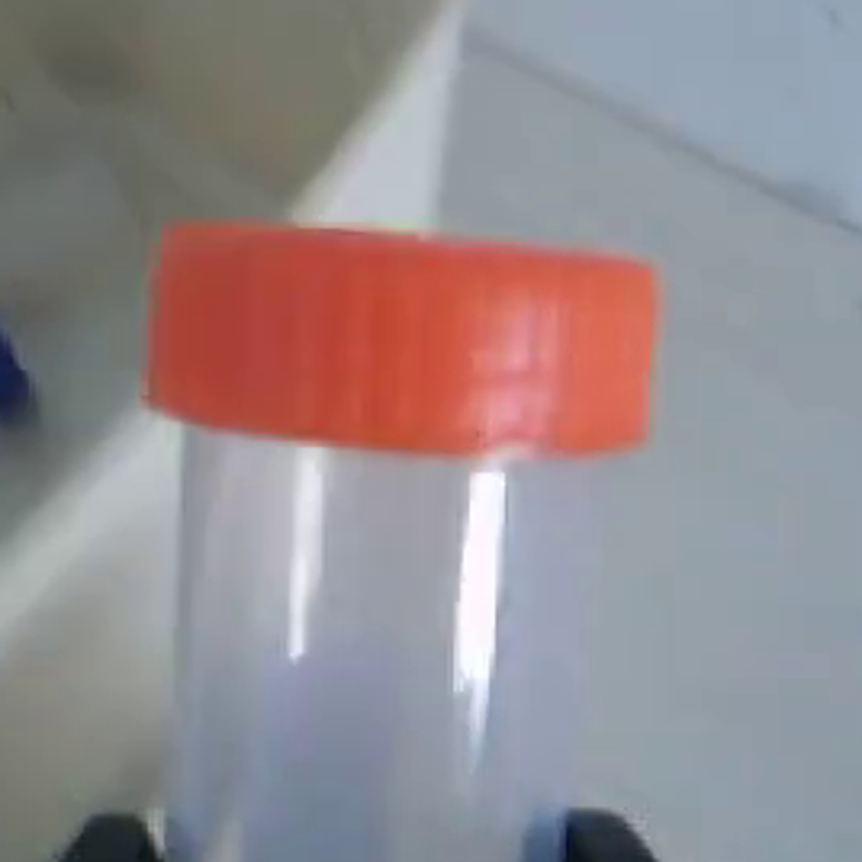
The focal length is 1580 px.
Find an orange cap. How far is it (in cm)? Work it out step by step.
Position in the image: (390, 342)
Edge pixels: (393, 448), (409, 236)
Size in pixels = √((409 − 393)² + (448 − 236)²) = 213 px
Real size ≈ 1.1 cm
Depth = focal length × real size / size in pixels = 1580 × 1.1 / 213 = 8.2 cm
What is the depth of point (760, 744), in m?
0.40
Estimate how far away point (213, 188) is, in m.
0.48
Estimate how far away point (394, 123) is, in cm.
29.8
